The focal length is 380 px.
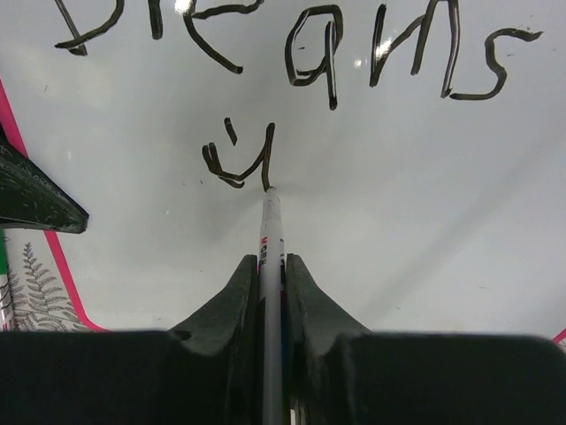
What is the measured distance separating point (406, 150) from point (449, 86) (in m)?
0.031

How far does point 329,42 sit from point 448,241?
0.129 m

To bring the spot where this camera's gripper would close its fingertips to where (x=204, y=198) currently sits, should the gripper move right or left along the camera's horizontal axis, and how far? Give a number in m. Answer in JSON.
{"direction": "left", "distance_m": 0.035}

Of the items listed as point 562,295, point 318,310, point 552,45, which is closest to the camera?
point 318,310

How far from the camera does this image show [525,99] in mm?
159

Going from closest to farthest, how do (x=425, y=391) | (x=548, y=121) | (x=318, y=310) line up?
1. (x=425, y=391)
2. (x=318, y=310)
3. (x=548, y=121)

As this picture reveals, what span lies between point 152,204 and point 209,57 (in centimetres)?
8.1

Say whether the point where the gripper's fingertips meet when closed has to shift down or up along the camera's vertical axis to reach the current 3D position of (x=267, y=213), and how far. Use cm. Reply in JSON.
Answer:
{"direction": "up", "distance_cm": 1.9}

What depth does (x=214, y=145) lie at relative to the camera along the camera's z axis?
170 mm

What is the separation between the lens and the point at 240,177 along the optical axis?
0.596 feet

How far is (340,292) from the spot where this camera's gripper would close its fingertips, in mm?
106

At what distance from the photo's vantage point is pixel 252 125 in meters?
0.164

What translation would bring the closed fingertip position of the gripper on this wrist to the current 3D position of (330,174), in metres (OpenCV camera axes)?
(0.026, -0.038, 0.032)

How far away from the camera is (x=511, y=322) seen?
10.57 inches

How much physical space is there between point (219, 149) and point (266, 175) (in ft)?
0.083

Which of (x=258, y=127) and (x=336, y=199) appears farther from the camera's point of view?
(x=336, y=199)

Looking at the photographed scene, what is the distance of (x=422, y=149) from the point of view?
0.569 feet

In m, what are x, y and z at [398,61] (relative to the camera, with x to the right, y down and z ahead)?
(0.044, -0.058, 0.148)

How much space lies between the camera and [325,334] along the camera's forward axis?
77 millimetres

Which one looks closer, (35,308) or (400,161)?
(400,161)

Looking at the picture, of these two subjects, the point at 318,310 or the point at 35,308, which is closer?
the point at 318,310

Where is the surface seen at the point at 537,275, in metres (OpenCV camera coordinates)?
(0.155, 0.039, 0.234)

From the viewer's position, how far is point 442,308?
25.5 cm

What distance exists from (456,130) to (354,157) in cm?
4.5

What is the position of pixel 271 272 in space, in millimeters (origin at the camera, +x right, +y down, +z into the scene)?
(-4, 20, 128)

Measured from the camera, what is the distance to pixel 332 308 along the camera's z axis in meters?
0.093

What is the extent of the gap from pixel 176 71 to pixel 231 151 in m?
0.041
